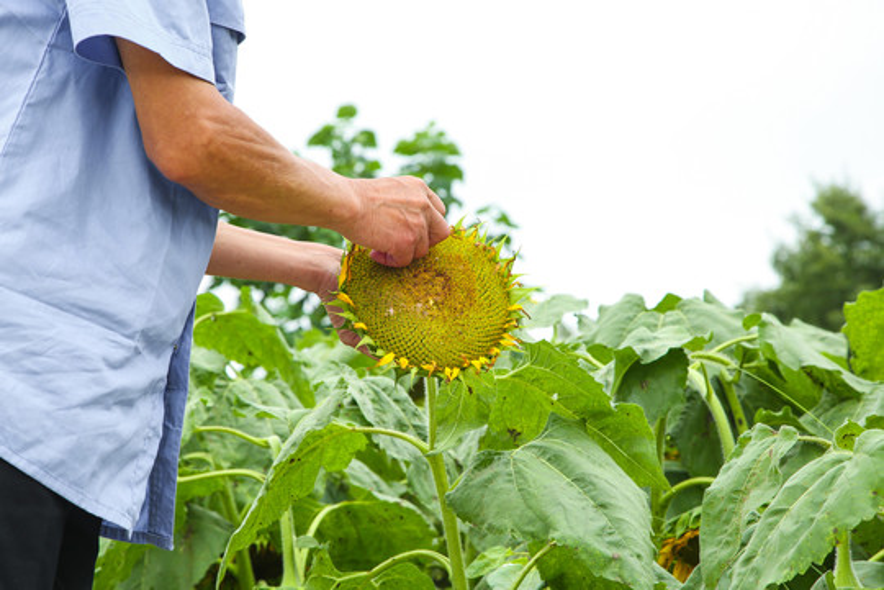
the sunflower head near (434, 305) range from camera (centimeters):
176.1
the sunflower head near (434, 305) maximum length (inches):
8.7
